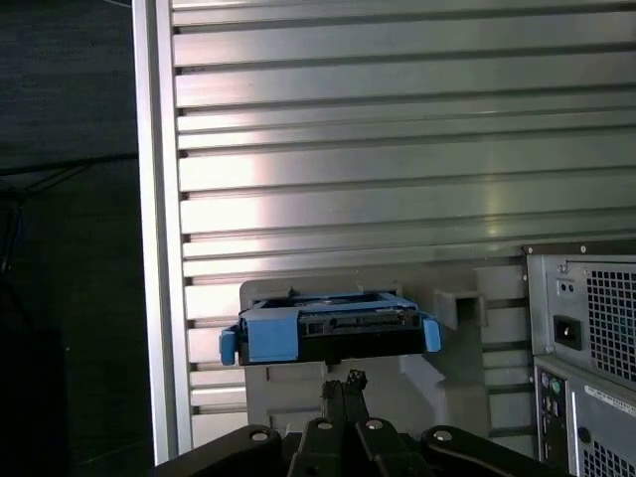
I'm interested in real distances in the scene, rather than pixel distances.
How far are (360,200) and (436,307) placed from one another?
4.73 inches

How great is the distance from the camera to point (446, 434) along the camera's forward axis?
10.9cm

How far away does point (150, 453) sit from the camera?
1.15 metres

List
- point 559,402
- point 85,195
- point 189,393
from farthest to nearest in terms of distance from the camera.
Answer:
1. point 85,195
2. point 189,393
3. point 559,402

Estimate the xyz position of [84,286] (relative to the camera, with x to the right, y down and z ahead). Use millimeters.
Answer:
(-699, 131, 1168)

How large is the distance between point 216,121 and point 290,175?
87 mm

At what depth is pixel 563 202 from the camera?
0.37 meters

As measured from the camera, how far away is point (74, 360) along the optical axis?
1157 mm

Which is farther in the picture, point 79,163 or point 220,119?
point 79,163

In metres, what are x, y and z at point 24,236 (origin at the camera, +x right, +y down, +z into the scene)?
(-0.889, -0.021, 1.176)

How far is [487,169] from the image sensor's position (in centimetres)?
37.0

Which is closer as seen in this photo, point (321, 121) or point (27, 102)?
point (321, 121)

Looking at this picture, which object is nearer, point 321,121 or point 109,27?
point 321,121

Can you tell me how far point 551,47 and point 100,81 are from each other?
4.097ft

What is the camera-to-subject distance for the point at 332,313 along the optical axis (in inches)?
8.82

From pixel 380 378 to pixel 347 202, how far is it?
6.45 inches

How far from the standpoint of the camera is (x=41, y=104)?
119.5 centimetres

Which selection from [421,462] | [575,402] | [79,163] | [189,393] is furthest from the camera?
[79,163]

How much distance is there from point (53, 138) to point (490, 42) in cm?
128.0

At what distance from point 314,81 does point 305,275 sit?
18.3cm

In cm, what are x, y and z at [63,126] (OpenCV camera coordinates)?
(-78.2, -35.6, 119.1)

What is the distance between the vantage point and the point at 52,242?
1.17 m

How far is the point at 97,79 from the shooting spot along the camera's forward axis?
3.918ft
